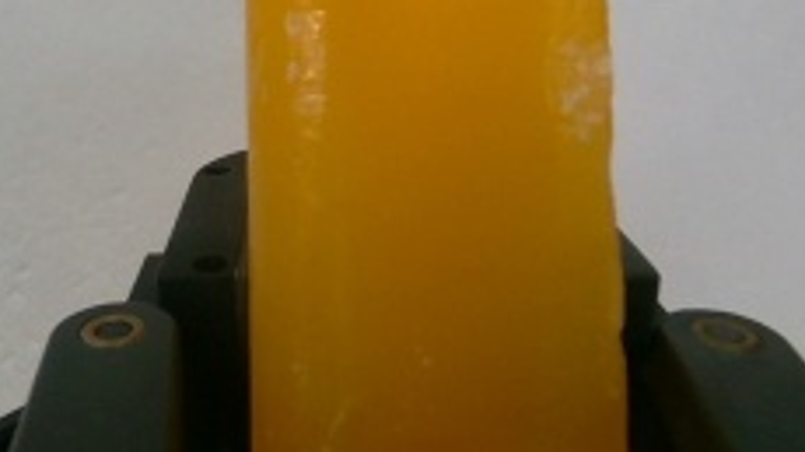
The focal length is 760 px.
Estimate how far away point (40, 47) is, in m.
0.149
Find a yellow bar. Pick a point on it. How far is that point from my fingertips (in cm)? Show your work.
Where the fingertips would meet: at (359, 202), depth ≈ 10.8 cm
Yellow bar: at (435, 247), depth ≈ 7.1 cm
Forward = object depth - fingertip depth = 7.1 - 10.8 = -3.7 cm
Right of the fingertips ≈ 0.6 cm
Down from the fingertips ≈ 0.6 cm
Total distance = sqrt(forward^2 + right^2 + down^2) = sqrt((-3.7)^2 + 0.6^2 + 0.6^2) = 3.8 cm
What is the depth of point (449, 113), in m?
0.071
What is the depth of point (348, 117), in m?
0.071
